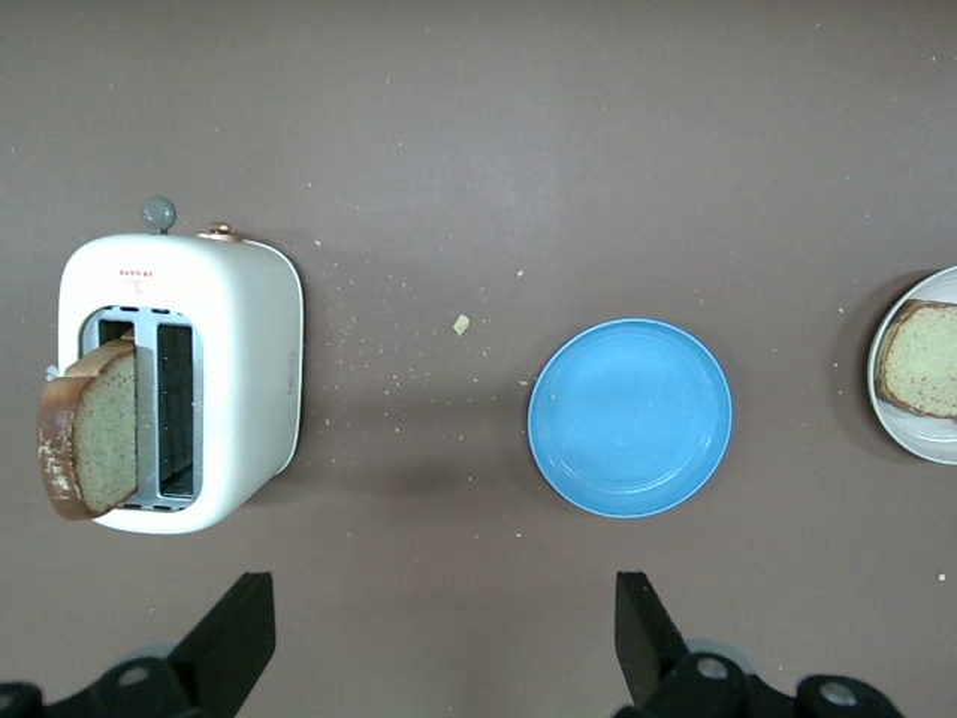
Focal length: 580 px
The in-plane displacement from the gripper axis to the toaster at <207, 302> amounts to 183 mm left and 85 mm up.
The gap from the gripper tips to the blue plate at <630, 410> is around 440 mm.
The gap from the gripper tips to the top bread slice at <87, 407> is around 309 mm.
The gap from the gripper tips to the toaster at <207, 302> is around 319 mm.
